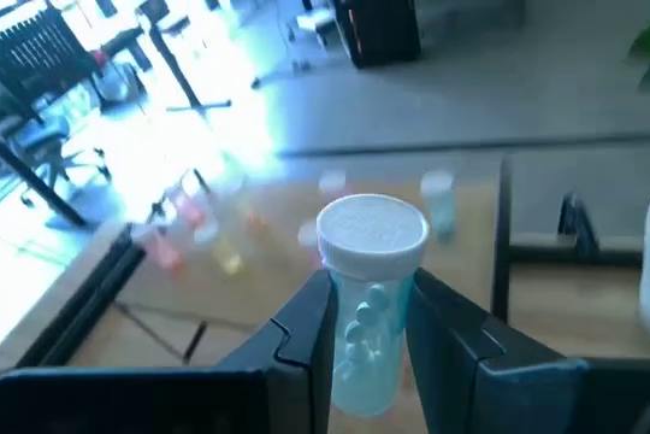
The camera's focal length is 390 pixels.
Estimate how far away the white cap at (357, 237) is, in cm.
9.8
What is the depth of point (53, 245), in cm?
247.3
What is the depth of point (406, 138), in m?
2.15
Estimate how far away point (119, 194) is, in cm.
265.5
